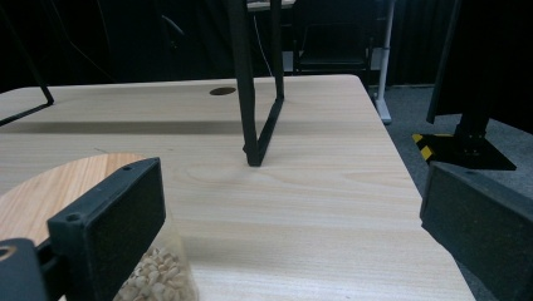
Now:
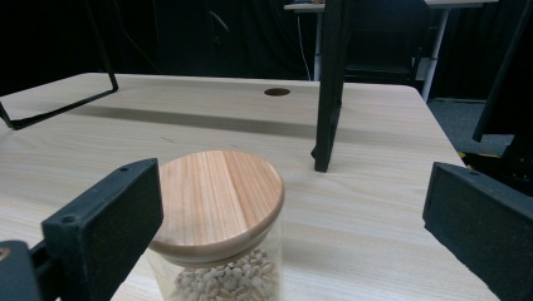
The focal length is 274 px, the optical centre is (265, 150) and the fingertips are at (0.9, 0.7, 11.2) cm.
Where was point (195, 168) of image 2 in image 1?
[69, 176]
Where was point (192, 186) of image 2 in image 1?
[57, 195]
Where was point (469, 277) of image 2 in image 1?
[386, 254]
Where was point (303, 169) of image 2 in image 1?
[237, 166]
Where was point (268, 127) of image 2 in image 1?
[208, 127]
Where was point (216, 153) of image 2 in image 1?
[101, 157]
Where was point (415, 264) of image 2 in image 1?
[336, 247]
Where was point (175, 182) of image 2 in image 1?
[39, 193]
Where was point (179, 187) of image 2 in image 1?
[41, 198]
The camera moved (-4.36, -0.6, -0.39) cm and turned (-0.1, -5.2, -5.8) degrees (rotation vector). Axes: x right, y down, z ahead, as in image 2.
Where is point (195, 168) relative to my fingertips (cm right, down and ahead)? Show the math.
Match in image 1: (69, 176)
Lens distortion: small
With the camera's turn undone = (69, 176) rotated by (0.1, 5.2, 5.8) degrees = (103, 156)
Shift in x = 103 − 195 = -92 px
Pixels from centre = 103 − 265 = -162 px
Depth = (focal length × move right − pixels from centre × move ahead) ÷ shift = (274 × (-4.36) − (-162) × (-0.39)) ÷ (-92) = (-1194.64 − 63.18) ÷ (-92) = -1257.82 ÷ (-92) = 13.7 cm
Right of the camera = (x − centre x) × depth ÷ focal length = (195 − 265) × 13.7 ÷ 274 = -3.5 cm
Down from the camera = (y − centre y) × depth ÷ focal length = (168 − 150) × 13.7 ÷ 274 = 0.9 cm
From the fingertips = (right, down, depth) − fingertips = (-3.5, 0.9, 13.7) − (0.9, 0.7, 11.2) = (-4.4, 0.2, 2.5) cm
If I closed now, would that point be between the fingertips? no
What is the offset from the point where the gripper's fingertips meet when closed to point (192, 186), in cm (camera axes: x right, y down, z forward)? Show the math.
Match in image 1: (57, 195)
Lens distortion: small
With the camera's turn undone = (57, 195) rotated by (0.1, 5.2, 5.8) degrees = (91, 173)
Shift in x = 91 − 192 = -101 px
Pixels from centre = 91 − 265 = -174 px
Depth = (focal length × move right − pixels from centre × move ahead) ÷ shift = (274 × (-4.36) − (-174) × (-0.39)) ÷ (-101) = (-1194.64 − 67.86) ÷ (-101) = -1262.5 ÷ (-101) = 12.5 cm
Right of the camera = (x − centre x) × depth ÷ focal length = (192 − 265) × 12.5 ÷ 274 = -3.3 cm
Down from the camera = (y − centre y) × depth ÷ focal length = (186 − 150) × 12.5 ÷ 274 = 1.6 cm
From the fingertips = (right, down, depth) − fingertips = (-3.3, 1.6, 12.5) − (0.9, 0.7, 11.2) = (-4.2, 0.9, 1.3) cm
If I closed now, would that point be between the fingertips? maybe
